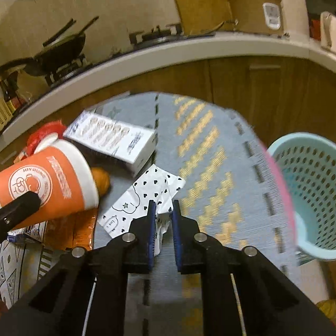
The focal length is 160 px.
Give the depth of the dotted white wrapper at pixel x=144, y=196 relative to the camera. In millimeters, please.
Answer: 143 mm
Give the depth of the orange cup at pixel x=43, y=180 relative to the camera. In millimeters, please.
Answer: 122 mm
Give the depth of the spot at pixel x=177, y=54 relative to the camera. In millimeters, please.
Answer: 330 mm
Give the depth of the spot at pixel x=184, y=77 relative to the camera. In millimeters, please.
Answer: 390 mm
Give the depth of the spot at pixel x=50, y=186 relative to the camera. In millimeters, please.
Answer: 127 mm
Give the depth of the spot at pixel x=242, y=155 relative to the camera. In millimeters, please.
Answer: 190 mm
